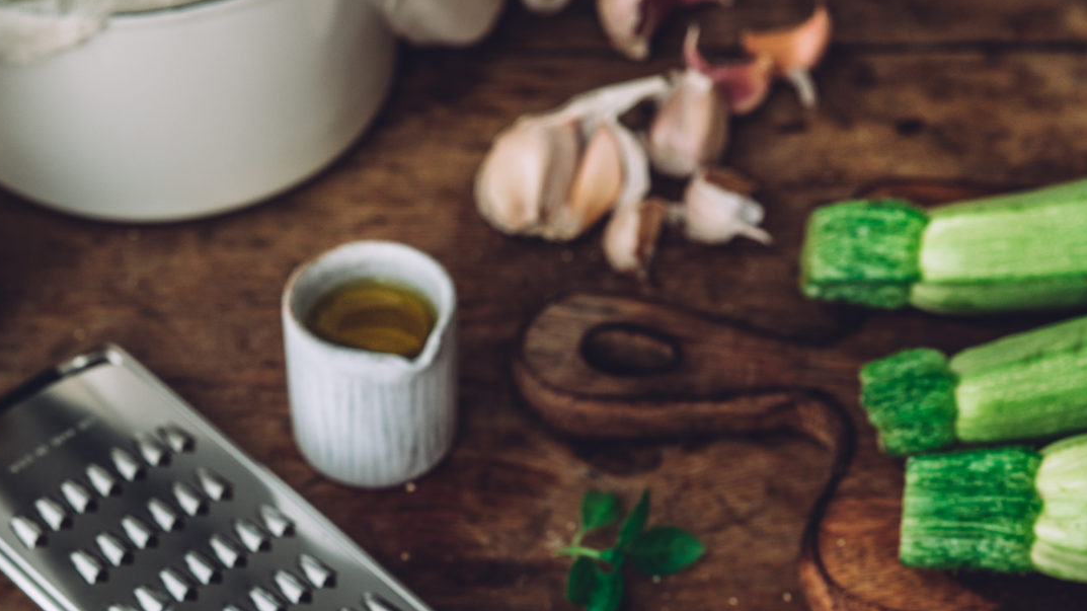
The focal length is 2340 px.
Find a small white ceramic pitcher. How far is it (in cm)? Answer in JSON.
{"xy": [371, 386], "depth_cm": 58.4}
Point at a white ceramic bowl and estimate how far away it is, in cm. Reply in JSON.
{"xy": [185, 98], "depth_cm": 63.5}
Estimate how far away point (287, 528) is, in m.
0.580
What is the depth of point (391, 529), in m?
0.612
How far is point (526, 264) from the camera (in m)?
0.670
